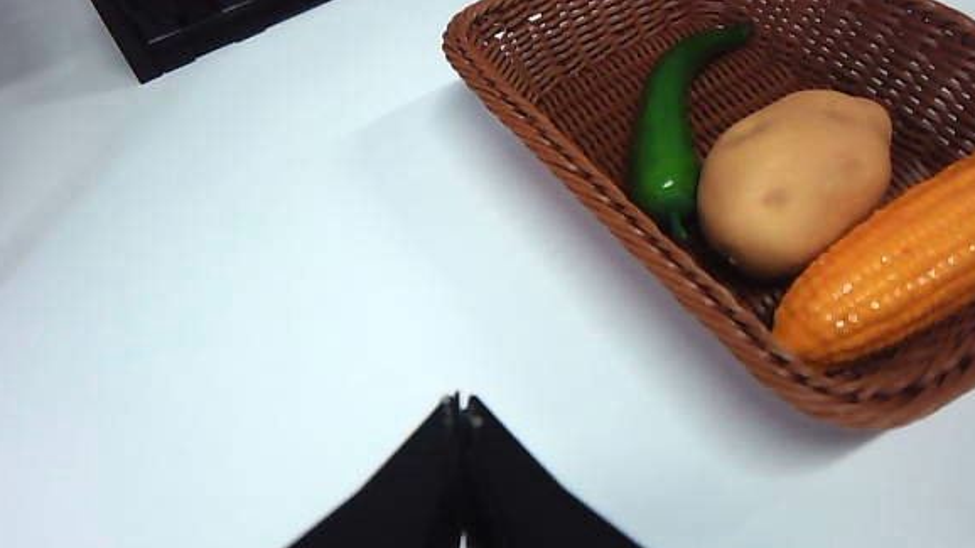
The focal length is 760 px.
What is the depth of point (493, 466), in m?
0.101
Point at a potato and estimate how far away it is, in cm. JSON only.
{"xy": [795, 172], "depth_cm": 29.4}
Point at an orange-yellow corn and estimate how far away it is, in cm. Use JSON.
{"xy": [908, 267], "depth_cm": 27.5}
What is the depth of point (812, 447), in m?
0.304
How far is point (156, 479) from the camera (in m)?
0.343
